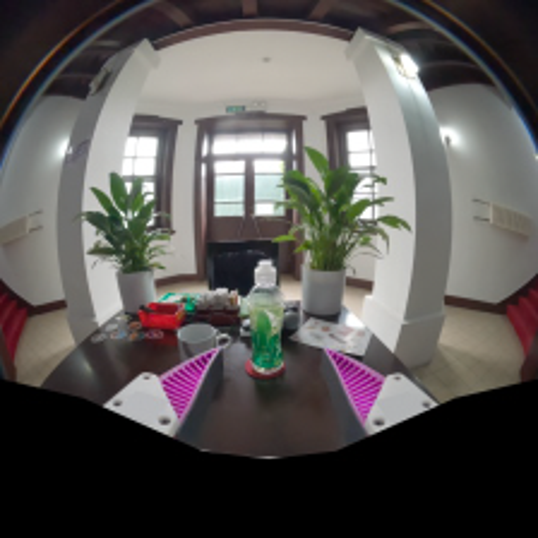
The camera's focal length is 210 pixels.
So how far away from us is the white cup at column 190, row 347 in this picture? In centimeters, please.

The white cup at column 190, row 347 is at a depth of 36.4 cm.

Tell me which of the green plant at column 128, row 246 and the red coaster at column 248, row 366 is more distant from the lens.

Comparing the green plant at column 128, row 246 with the red coaster at column 248, row 366, the object at greater depth is the green plant.

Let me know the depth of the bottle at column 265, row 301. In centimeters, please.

In camera coordinates, the bottle at column 265, row 301 has a depth of 38.2 cm.

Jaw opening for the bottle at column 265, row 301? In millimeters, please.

The estimated width of the bottle at column 265, row 301 is 59 mm.

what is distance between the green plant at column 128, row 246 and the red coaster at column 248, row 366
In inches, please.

Measured in 3D, the distance from the green plant at column 128, row 246 to the red coaster at column 248, row 366 is 21.6 in.

